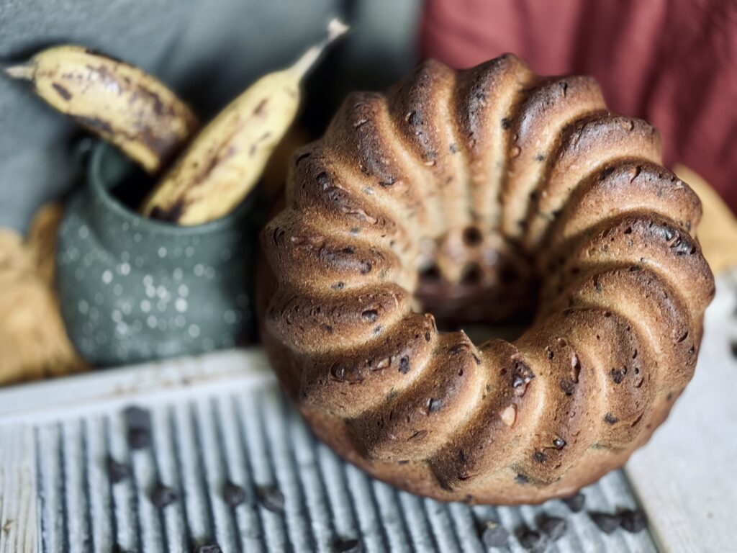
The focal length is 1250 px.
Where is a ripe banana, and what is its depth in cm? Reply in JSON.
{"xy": [233, 146], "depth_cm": 70.7}
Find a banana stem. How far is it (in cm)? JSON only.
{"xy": [317, 49], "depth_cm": 71.5}
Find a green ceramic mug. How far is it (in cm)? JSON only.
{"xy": [150, 273], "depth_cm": 73.9}
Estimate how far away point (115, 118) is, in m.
0.717
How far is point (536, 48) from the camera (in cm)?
80.7
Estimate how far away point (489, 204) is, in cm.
70.9
